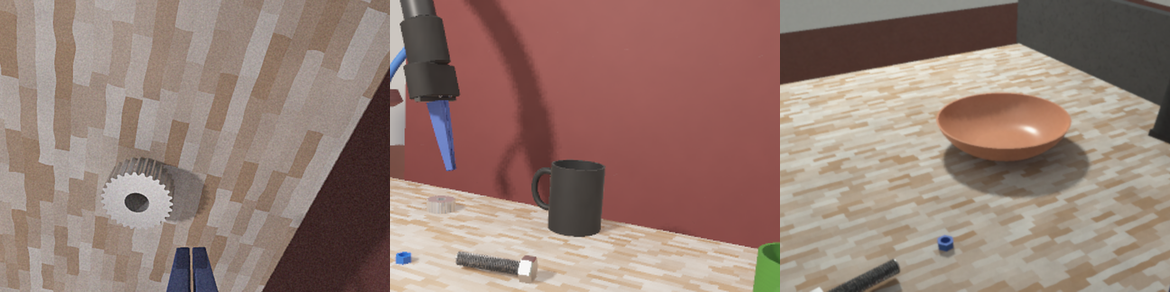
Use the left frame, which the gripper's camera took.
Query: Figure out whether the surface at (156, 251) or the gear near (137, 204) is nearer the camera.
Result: gear near (137, 204)
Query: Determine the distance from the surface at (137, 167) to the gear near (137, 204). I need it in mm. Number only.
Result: 29
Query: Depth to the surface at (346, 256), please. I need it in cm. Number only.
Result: 50.2
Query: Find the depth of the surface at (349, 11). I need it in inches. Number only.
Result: 5.4
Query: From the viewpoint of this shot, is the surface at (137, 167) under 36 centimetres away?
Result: Yes.
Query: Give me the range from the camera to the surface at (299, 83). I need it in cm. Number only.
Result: 15.3
